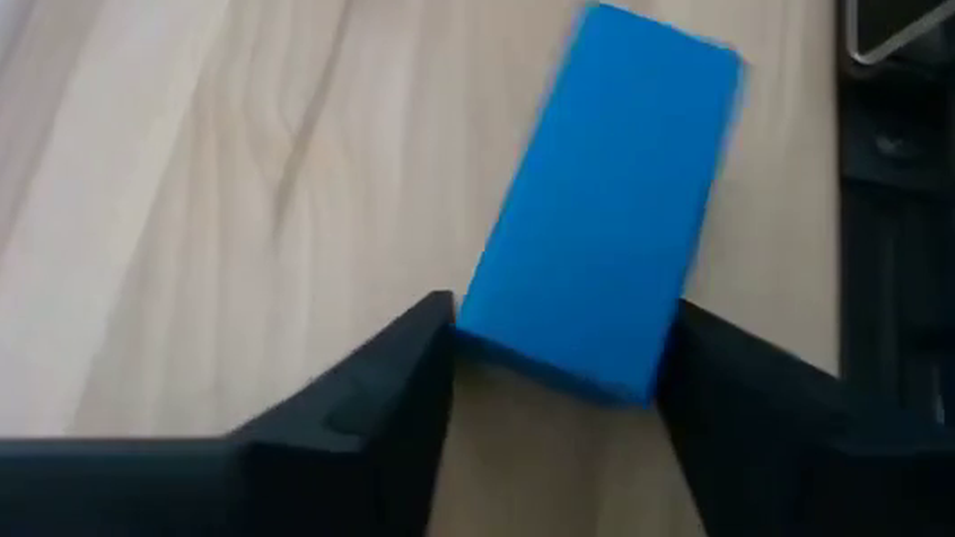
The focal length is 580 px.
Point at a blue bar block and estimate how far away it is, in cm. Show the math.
Pixel: (611, 180)
Endpoints: (516, 173), (697, 236)
Apparent size = √((697 - 516)² + (236 - 173)²) = 192 px
Real size ≈ 2.9 cm
Depth = focal length × real size / apparent size = 580 × 2.9 / 192 = 8.8 cm
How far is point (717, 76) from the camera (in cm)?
9.5
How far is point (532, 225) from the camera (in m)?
0.088
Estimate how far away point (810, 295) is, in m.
0.117
